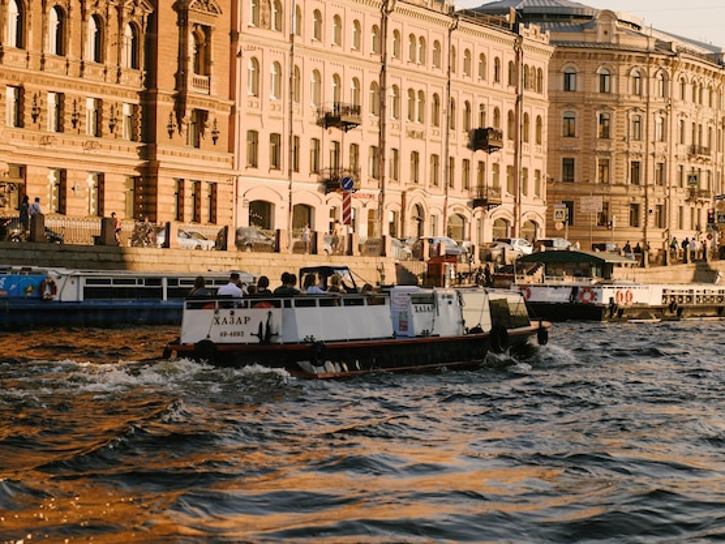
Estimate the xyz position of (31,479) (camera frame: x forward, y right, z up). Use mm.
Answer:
(16227, -3465, -2173)

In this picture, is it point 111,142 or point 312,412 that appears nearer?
point 312,412

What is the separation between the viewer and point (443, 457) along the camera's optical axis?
61.2ft

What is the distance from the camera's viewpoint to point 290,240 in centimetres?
5664

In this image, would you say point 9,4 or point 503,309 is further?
point 9,4

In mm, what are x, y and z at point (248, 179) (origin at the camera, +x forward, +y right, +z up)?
(64158, -4733, 3840)

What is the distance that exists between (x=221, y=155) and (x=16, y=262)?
18.4 meters

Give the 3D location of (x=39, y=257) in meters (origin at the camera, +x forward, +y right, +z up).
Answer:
(45.53, -9.49, 0.42)

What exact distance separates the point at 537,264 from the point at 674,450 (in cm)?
4515

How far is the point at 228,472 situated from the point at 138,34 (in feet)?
143

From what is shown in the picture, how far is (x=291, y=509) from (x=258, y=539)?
136 centimetres

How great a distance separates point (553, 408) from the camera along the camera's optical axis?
2434 cm

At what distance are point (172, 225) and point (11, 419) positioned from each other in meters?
30.8

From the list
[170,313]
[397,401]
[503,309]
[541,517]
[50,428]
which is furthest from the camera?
[170,313]

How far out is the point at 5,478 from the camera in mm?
16150

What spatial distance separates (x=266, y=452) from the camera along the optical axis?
18.8 metres

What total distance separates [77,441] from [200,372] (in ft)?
22.5

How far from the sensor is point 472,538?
14.3 metres

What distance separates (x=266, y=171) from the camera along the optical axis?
65466 mm

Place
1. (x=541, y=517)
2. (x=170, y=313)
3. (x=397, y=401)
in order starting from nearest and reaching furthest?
1. (x=541, y=517)
2. (x=397, y=401)
3. (x=170, y=313)

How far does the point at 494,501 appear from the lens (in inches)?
628

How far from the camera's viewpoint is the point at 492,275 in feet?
204
